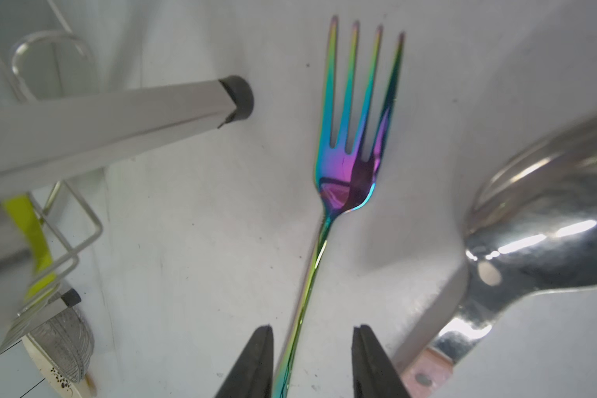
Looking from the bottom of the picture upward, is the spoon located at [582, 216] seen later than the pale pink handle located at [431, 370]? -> yes
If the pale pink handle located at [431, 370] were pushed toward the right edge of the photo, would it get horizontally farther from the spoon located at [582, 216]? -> no
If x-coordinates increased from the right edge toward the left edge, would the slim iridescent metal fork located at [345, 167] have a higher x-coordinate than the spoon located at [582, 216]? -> yes
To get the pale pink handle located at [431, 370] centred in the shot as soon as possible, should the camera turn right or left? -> right
